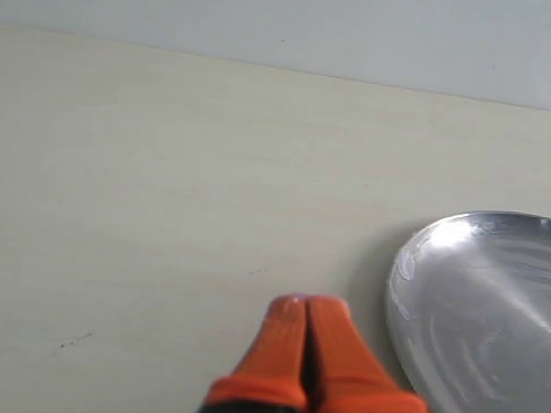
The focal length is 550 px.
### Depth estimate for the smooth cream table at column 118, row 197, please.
39.7 cm

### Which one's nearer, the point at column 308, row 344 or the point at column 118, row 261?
the point at column 308, row 344

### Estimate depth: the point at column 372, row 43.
59.8 cm

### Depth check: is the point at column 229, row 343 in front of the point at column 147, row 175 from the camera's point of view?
yes

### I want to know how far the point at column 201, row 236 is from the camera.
37.6 cm

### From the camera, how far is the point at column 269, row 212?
40.7 cm

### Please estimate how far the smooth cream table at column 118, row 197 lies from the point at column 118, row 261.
6.6 cm

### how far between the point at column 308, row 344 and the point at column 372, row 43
54.8 cm

